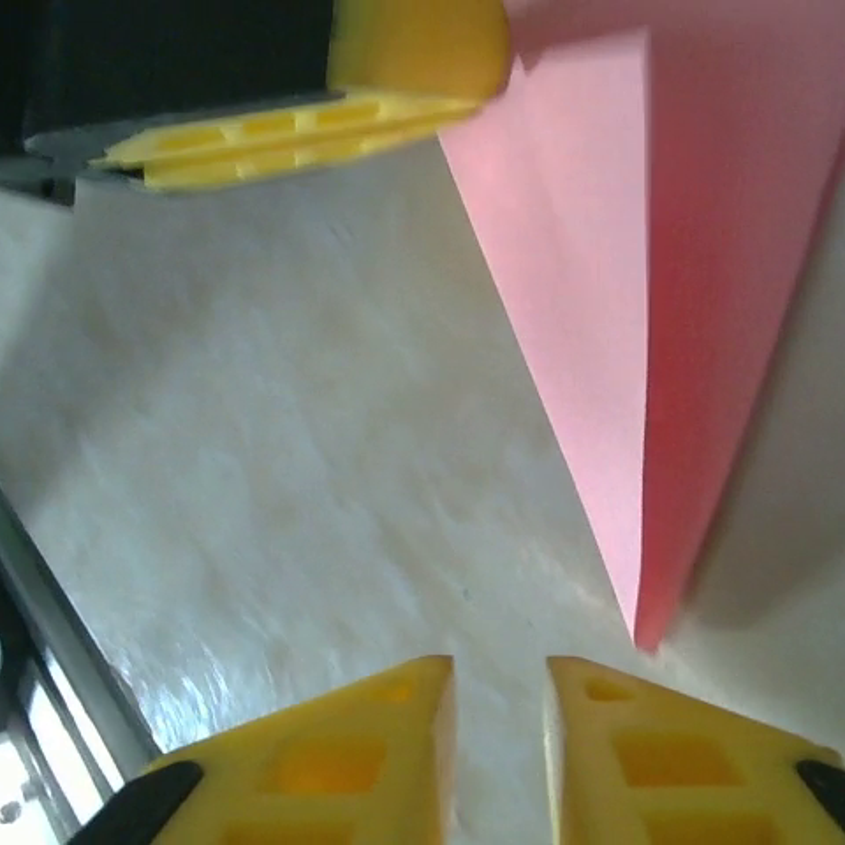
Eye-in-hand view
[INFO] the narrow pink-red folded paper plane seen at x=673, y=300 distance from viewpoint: 115mm.
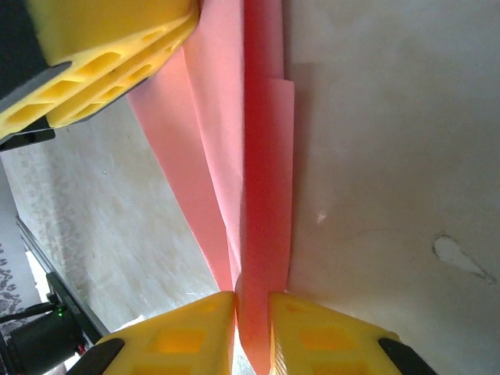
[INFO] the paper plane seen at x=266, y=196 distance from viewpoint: 86mm.
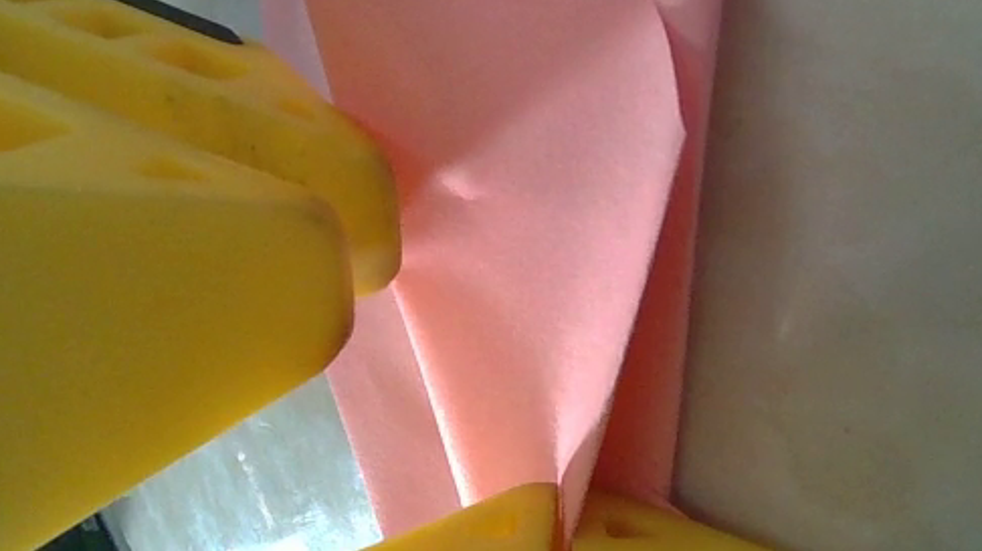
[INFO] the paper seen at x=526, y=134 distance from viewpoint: 87mm.
